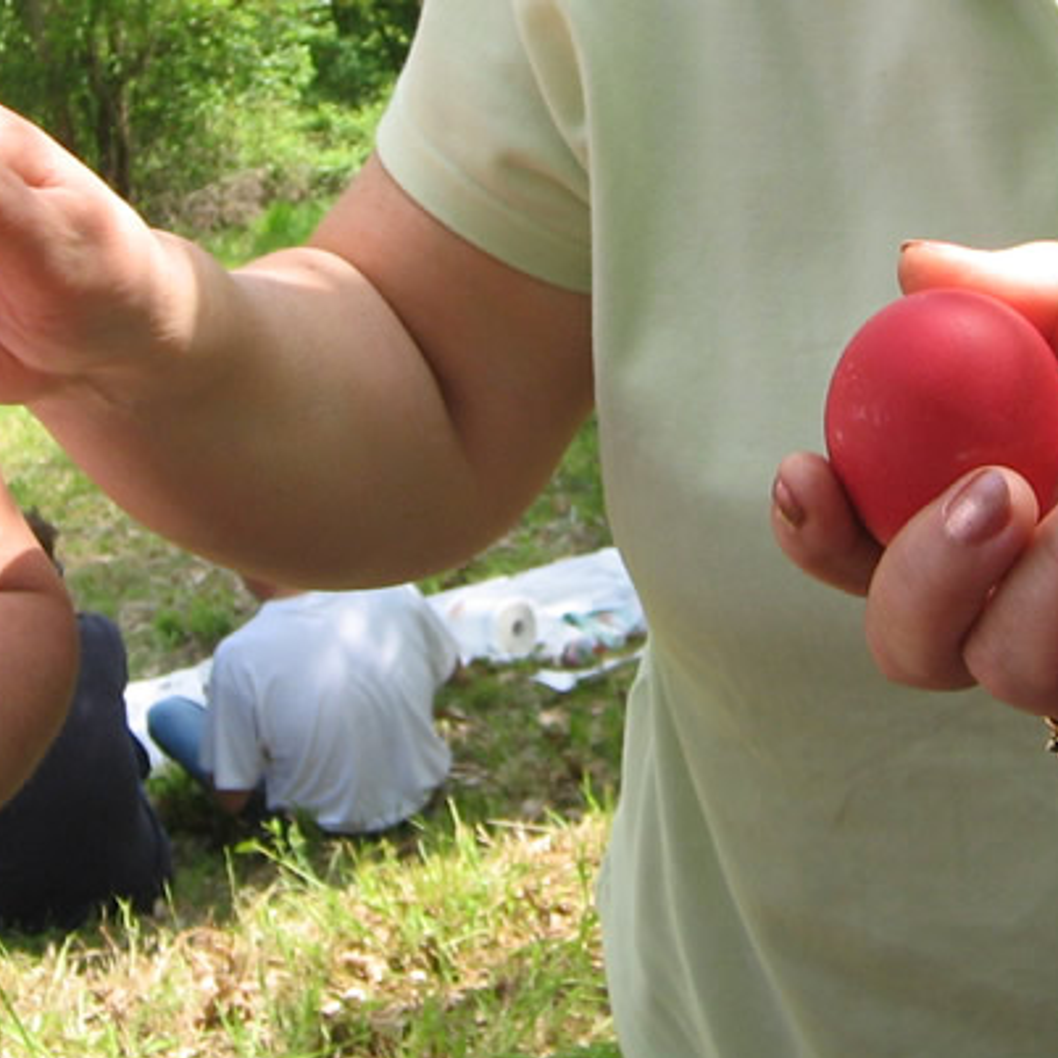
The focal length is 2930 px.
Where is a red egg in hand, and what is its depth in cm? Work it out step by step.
Location: (943, 403)
Endpoints: (827, 453), (1054, 356)
Size in the image = sqrt((1054 - 827)^2 + (453 - 356)^2) = 247 px
True size ≈ 4.7 cm
Distance from the camera = focal length * true size / size in the image = 2930 * 4.7 / 247 = 55.8 cm
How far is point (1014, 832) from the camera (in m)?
0.605
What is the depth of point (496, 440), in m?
0.697
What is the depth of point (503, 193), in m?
0.651
